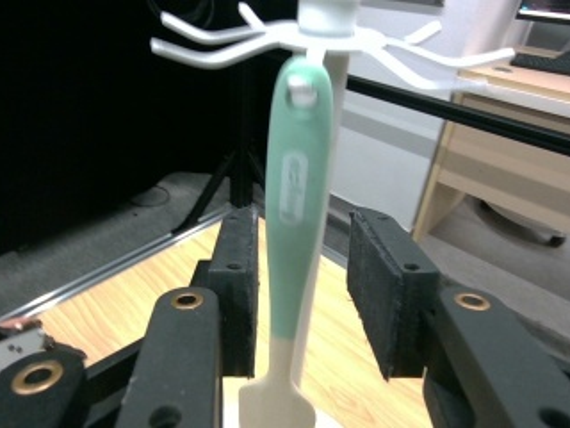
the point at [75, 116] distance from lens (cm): 128
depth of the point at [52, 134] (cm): 124
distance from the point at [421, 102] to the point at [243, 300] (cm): 108
